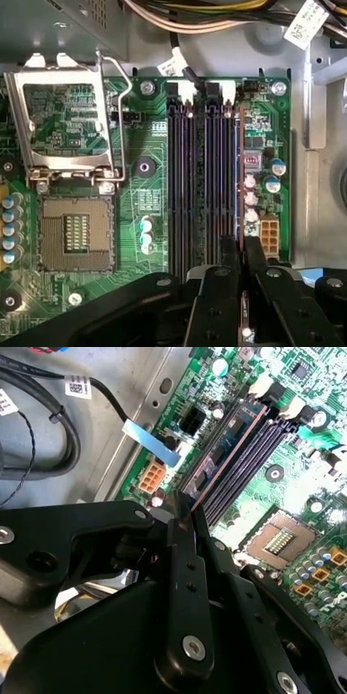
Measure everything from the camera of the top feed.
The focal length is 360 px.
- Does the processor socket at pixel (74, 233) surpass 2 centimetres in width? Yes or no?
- Yes.
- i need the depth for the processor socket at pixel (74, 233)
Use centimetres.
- Somewhere near 19.7 centimetres.
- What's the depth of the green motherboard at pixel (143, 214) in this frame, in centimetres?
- It's roughly 19.8 centimetres from the lens.
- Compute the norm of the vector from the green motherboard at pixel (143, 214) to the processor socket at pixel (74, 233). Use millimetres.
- Roughly 39 millimetres in a straight line.
